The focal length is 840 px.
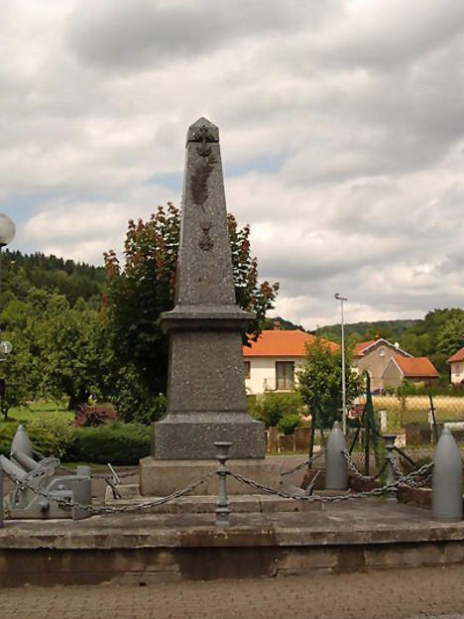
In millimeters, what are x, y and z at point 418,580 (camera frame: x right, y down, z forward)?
(1619, 2349, 7244)

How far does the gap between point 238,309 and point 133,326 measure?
1006cm

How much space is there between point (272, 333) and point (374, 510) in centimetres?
7054

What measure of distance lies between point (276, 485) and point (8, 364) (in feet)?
131

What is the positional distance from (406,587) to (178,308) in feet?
14.1

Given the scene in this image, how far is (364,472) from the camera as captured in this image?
13144mm

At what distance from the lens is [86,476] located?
30.6ft

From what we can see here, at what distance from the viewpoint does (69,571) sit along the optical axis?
728cm

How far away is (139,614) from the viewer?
21.0ft

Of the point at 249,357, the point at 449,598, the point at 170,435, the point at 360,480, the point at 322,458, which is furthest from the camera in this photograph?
the point at 249,357

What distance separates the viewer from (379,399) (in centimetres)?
4078

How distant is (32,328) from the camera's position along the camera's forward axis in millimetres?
54164

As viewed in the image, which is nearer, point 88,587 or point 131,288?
point 88,587

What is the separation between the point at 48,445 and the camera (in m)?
24.4

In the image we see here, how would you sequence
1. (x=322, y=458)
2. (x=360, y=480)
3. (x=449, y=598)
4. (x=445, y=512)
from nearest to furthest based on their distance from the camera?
1. (x=449, y=598)
2. (x=445, y=512)
3. (x=360, y=480)
4. (x=322, y=458)

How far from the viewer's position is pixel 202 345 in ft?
32.4

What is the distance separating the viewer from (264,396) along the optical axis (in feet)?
174

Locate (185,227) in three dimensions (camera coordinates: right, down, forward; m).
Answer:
(-0.56, -1.00, 10.26)

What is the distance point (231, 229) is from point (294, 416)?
28.1 meters

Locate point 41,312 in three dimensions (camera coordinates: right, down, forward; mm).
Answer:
(-15763, 291, 69095)

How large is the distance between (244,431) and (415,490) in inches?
86.3

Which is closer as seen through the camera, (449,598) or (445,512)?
(449,598)

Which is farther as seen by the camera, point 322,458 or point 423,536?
point 322,458
